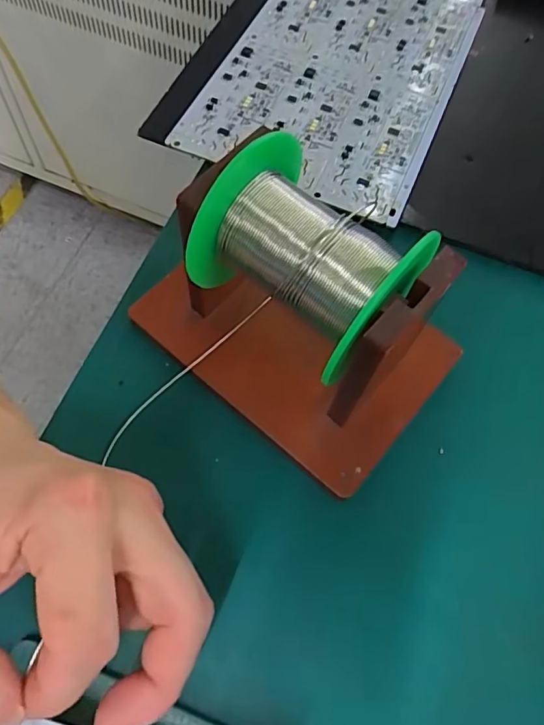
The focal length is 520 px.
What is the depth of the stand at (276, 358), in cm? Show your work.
Endpoints: (160, 345), (460, 347)
Actual size ≈ 12.6 cm
Size in the image = √((460 - 160)² + (347 - 345)²) = 300 px
Depth = focal length · actual size / size in the image = 520 · 12.6 / 300 = 21.8 cm
